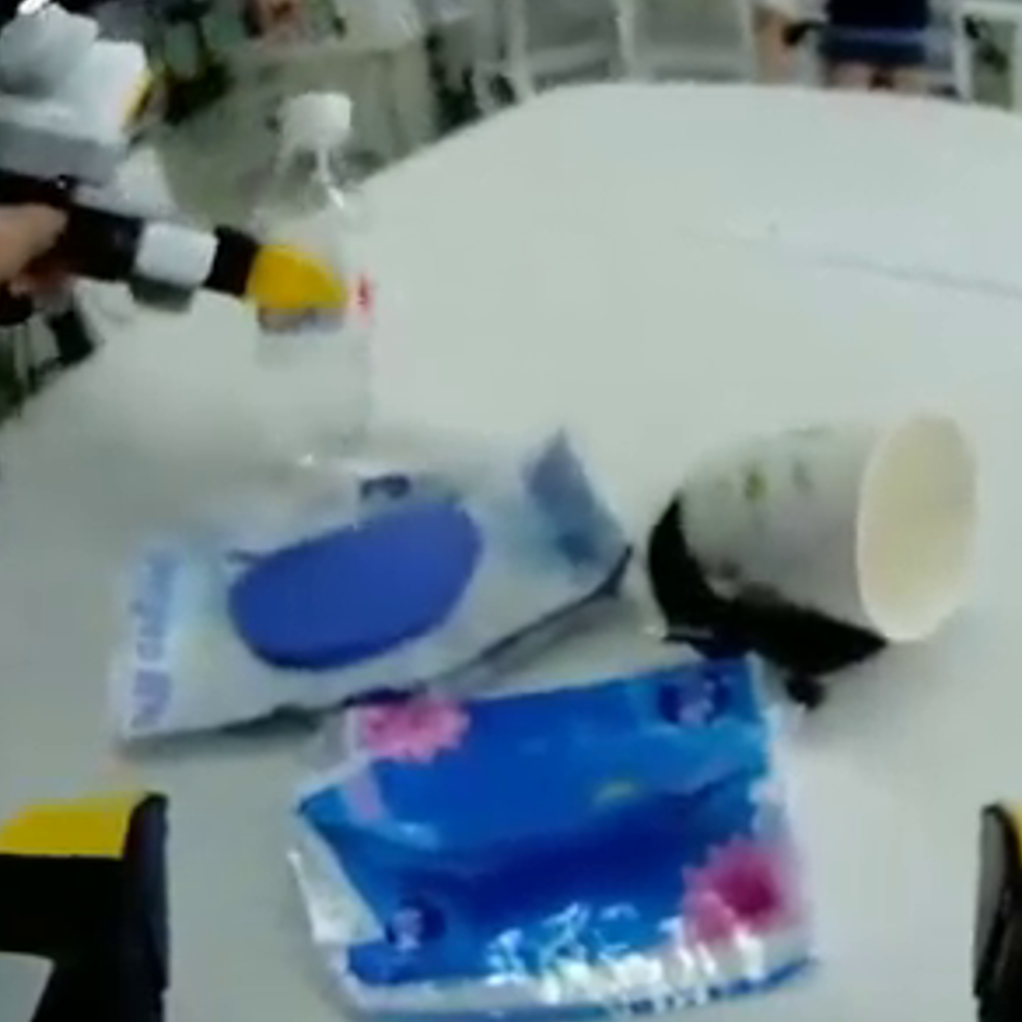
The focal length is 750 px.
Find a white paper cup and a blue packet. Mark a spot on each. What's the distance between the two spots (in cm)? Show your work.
White paper cup: at (852, 523), depth ≈ 18.5 cm
Blue packet: at (572, 852), depth ≈ 17.8 cm
Difference across the image ≈ 11.4 cm
Depth difference = 18.5 - 17.8 = 0.7 cm
Distance = √(difference across the image² + depth difference²) = √(11.4² + 0.7²) = 11.4 cm
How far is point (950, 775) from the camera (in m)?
0.192
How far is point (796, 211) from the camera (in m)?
0.537
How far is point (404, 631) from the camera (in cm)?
26.0
